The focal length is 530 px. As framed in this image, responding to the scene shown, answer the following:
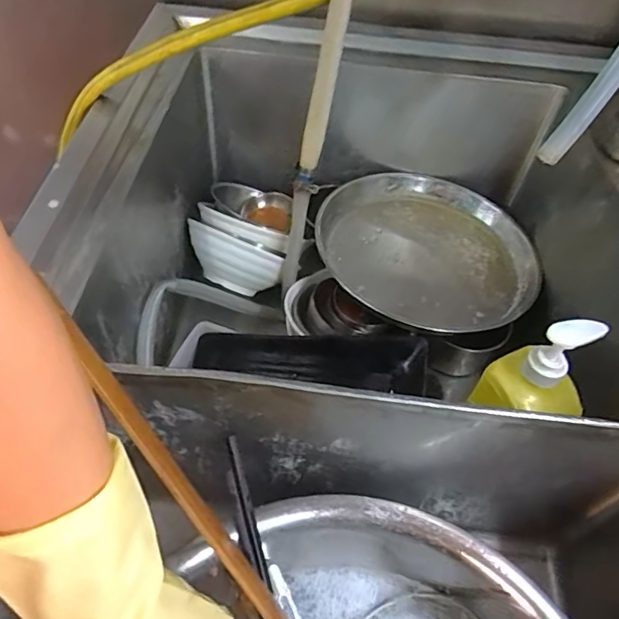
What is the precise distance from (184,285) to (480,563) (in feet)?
1.415

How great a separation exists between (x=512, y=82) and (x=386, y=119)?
0.180 m

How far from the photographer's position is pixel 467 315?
711 millimetres

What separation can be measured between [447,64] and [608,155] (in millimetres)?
259

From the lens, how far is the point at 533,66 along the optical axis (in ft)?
2.485

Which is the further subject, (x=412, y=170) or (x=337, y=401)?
(x=412, y=170)

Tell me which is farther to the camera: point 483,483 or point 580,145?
point 580,145

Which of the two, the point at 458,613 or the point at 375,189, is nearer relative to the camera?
the point at 458,613

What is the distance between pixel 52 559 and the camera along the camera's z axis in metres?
0.275

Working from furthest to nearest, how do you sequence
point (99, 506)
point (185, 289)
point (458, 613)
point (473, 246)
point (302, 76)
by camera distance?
point (473, 246) → point (302, 76) → point (185, 289) → point (458, 613) → point (99, 506)

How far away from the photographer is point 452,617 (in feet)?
1.638

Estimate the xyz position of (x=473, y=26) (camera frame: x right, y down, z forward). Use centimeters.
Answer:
(24.5, -42.1, 79.0)

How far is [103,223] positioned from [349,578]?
42.3 cm

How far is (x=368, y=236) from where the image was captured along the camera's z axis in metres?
0.772

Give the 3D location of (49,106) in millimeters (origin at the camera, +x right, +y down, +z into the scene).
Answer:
(-420, -329, 859)

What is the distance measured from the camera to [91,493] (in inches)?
10.83

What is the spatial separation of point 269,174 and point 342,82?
174mm

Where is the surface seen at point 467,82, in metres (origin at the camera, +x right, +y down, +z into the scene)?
(0.219, -0.315, 0.736)

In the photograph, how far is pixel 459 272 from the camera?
766 millimetres

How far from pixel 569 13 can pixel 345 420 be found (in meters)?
0.763

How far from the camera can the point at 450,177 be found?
0.846 metres

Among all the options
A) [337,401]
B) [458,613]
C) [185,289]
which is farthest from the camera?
[185,289]

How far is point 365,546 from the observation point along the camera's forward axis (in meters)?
0.514
